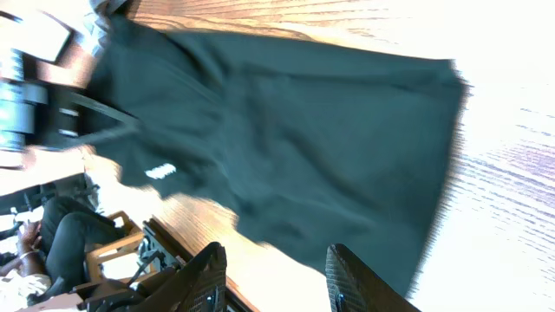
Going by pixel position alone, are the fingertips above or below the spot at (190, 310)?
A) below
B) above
B) above
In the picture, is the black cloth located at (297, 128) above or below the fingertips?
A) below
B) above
B) above
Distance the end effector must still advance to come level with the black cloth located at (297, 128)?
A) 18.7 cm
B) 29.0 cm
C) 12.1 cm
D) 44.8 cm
A) 18.7 cm
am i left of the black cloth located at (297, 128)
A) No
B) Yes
B) Yes
